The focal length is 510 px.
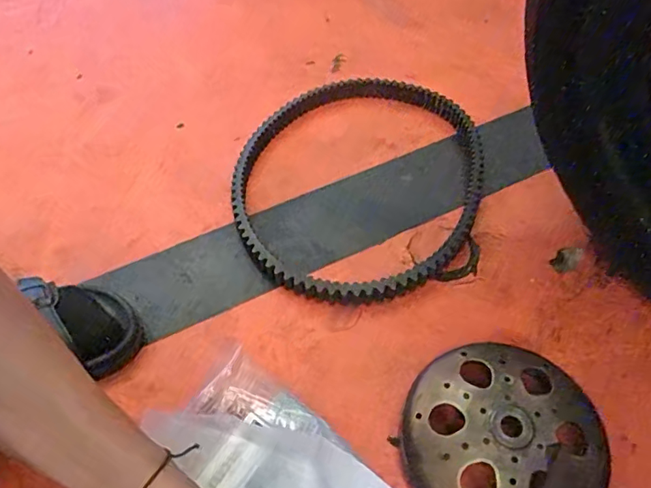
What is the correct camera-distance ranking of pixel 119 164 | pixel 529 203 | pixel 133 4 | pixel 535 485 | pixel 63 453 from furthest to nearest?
pixel 133 4 → pixel 119 164 → pixel 529 203 → pixel 535 485 → pixel 63 453

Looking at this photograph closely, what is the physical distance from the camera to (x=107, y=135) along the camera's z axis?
0.682m

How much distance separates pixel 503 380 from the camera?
0.414 metres

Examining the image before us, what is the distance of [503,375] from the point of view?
41.7cm

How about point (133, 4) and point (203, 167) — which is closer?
point (203, 167)

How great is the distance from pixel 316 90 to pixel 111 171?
0.287 m

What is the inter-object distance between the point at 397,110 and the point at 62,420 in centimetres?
54.2

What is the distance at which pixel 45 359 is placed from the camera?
0.891ft

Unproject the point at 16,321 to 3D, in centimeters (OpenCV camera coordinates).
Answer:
(-16.1, 4.0, 26.6)

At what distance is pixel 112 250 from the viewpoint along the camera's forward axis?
0.561 meters

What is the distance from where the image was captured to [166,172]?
0.640m

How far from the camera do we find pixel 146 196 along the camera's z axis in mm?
612

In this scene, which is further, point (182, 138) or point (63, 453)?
point (182, 138)

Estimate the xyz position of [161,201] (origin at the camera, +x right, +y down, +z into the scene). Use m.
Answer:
(-0.192, -0.050, 0.598)

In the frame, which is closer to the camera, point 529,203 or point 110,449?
point 110,449

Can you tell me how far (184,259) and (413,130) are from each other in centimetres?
33.2

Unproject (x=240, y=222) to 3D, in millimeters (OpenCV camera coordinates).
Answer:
(-92, -24, 554)

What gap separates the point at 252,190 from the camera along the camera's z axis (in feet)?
2.010

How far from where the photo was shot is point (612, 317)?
504 millimetres

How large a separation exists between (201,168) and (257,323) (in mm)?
232

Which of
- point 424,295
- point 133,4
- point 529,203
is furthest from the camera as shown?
point 133,4

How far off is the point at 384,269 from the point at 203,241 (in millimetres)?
198

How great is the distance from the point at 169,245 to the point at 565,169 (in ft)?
1.451
